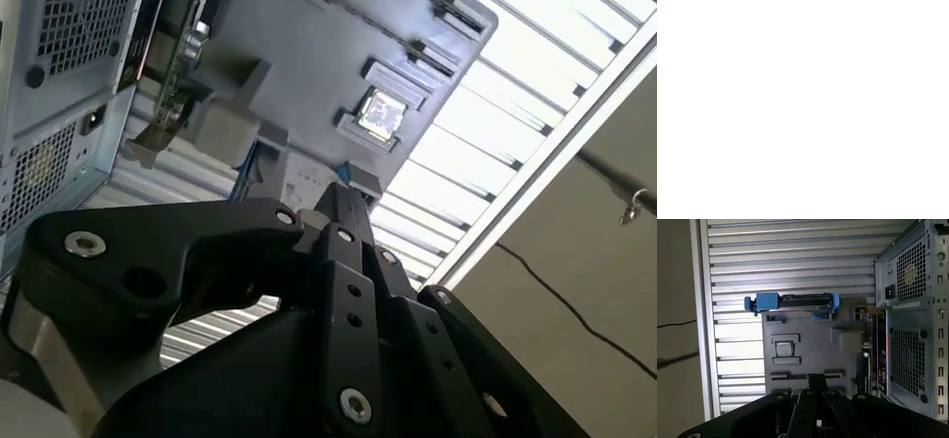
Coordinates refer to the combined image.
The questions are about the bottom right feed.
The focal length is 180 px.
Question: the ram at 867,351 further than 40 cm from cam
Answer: Nope.

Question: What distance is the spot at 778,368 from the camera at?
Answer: Around 37.2 cm.

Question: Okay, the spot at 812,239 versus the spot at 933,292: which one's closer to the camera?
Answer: The spot at 933,292.

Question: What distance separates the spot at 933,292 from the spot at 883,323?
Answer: Around 13.2 cm.

